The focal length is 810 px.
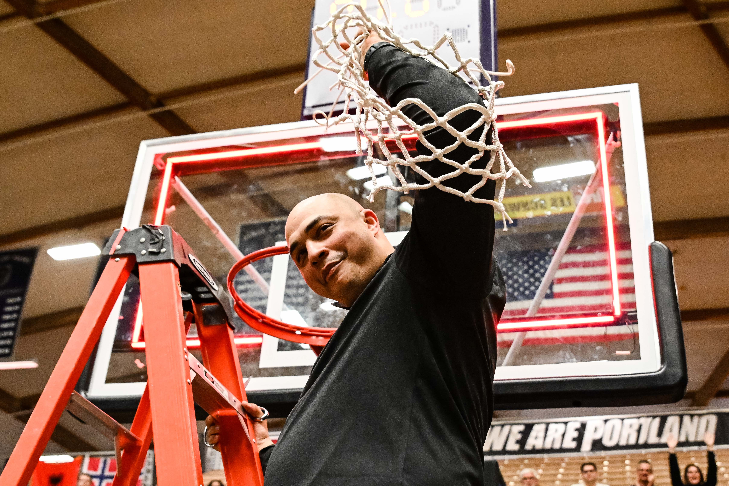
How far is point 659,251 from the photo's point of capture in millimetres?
2878

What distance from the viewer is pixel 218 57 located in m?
8.72

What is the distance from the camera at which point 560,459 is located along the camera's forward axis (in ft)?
35.4

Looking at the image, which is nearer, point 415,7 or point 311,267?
point 311,267

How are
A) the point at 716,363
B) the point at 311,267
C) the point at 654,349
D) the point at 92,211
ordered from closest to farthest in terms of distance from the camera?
the point at 311,267, the point at 654,349, the point at 92,211, the point at 716,363

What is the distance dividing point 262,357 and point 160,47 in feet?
20.6

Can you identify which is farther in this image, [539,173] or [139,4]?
[139,4]

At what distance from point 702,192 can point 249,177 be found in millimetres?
8188

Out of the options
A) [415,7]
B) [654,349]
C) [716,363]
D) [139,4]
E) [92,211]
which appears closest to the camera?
[654,349]

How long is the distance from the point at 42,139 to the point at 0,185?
1089 millimetres

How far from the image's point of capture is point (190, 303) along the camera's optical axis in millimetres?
2125

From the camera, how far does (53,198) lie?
10346 mm

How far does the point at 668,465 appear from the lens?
9.92 metres

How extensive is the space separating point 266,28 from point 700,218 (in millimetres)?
6171

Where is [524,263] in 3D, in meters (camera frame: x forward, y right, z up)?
(3.31, 0.65, -0.09)

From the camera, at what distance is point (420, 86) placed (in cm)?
153

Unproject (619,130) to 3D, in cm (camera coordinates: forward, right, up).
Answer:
(329, 103, 45)

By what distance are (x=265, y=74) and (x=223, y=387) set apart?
286 inches

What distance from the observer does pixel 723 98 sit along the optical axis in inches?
356

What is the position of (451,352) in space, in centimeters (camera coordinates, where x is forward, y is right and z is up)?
(151, 16, -20)

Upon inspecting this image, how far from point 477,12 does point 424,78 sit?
104 inches

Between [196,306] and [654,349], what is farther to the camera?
[654,349]

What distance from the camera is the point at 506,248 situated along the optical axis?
11.2 ft
